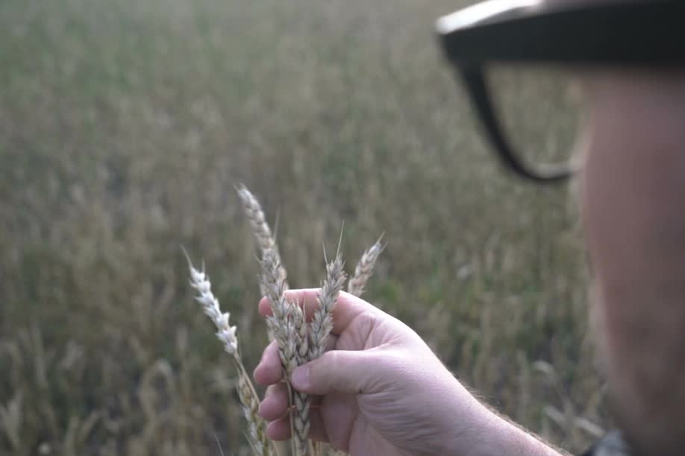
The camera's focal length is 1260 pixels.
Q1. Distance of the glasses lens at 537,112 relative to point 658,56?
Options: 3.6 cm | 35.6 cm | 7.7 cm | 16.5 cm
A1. 35.6 cm

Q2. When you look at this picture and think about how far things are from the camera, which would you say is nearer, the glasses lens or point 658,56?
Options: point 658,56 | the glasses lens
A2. point 658,56

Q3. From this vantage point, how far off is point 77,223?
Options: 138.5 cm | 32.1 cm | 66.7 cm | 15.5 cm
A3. 32.1 cm

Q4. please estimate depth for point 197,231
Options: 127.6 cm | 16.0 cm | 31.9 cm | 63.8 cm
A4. 31.9 cm

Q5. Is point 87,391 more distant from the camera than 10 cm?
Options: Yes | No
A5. Yes

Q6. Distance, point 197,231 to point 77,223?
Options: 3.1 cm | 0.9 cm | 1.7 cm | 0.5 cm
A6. 3.1 cm

